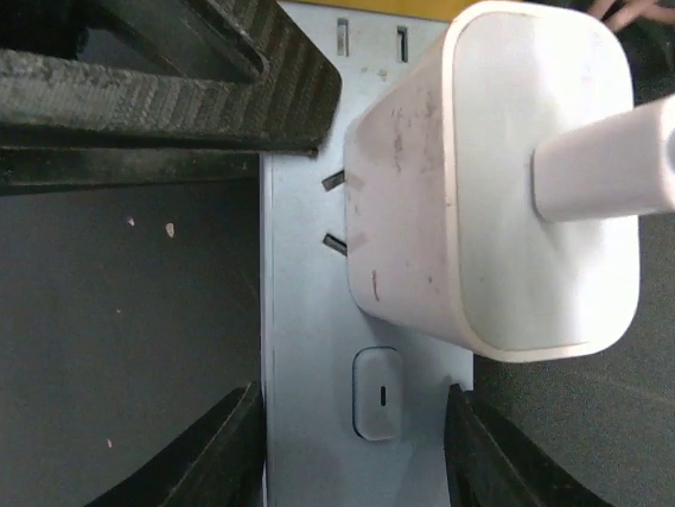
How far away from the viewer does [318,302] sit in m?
0.09

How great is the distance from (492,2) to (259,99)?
3.8 centimetres

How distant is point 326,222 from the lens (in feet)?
0.29

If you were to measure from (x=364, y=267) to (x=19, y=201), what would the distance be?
0.558ft

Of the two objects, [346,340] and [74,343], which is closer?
[346,340]

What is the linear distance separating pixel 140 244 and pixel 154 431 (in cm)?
6.4

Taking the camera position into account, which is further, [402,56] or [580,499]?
[402,56]

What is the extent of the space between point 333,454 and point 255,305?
2.58 inches

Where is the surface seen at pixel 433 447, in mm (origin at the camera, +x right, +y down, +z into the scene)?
(18, 36, 85)

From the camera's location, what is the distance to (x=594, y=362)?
10.5cm

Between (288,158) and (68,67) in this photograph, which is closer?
(68,67)

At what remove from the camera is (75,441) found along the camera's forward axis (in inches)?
6.79

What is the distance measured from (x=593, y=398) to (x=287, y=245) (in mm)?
80

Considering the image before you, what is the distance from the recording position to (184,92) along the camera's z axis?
70 millimetres

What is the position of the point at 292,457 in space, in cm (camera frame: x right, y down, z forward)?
(-0.8, 3.7, 8.4)

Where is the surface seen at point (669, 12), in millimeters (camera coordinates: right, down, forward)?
(71, -52, 96)

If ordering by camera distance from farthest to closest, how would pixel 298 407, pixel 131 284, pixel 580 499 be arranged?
1. pixel 131 284
2. pixel 298 407
3. pixel 580 499

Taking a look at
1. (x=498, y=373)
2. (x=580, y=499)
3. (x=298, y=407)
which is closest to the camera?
(x=580, y=499)

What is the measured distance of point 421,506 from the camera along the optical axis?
8.9 cm

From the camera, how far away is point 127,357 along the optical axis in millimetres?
163

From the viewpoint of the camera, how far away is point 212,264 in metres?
0.15

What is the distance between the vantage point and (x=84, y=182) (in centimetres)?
10.0

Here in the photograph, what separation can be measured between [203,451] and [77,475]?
14.2 centimetres
